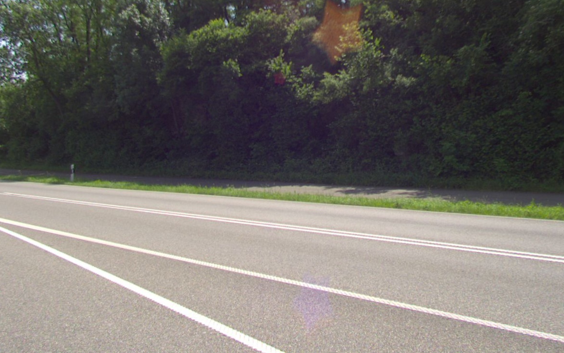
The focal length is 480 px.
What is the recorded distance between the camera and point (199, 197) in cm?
1682

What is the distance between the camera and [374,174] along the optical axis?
854 inches

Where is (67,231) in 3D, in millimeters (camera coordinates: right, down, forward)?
(-4273, 1047, 9553)

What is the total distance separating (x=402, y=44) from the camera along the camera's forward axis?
23057mm

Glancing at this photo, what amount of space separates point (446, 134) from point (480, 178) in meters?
2.14

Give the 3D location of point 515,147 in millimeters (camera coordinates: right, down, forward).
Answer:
(8758, -1078, 18243)

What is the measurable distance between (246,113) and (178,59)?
4.98 metres

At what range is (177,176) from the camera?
99.1 feet

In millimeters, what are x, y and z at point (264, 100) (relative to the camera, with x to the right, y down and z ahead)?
(-997, -4126, 26602)

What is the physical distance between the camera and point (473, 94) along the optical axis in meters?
21.8

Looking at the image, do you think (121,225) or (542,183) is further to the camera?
(542,183)

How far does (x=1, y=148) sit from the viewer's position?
55.5m

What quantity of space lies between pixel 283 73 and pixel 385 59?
529 centimetres

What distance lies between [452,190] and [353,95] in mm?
6762

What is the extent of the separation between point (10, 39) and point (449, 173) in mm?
35624

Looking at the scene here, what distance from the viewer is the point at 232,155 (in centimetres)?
2787

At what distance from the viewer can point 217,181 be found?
27233 millimetres

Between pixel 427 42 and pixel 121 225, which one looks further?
pixel 427 42

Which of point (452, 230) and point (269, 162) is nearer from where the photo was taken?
point (452, 230)

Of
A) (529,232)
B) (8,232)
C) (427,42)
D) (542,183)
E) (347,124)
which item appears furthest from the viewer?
(347,124)

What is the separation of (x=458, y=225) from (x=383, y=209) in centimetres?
308

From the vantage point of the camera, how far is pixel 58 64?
155 ft

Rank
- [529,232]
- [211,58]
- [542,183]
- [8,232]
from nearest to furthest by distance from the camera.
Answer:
[529,232], [8,232], [542,183], [211,58]
